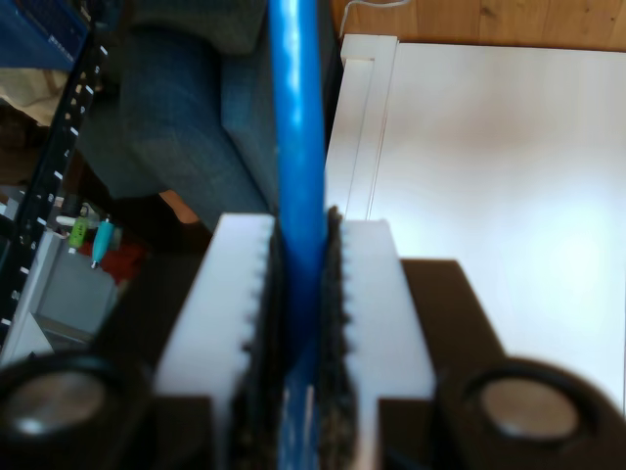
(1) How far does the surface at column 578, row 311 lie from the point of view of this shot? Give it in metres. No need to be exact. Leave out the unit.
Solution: 1.6
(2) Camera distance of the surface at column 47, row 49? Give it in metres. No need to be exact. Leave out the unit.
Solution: 0.5
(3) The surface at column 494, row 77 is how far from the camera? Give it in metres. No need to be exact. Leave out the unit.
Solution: 1.9
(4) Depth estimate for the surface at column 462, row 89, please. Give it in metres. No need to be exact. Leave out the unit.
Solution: 1.9
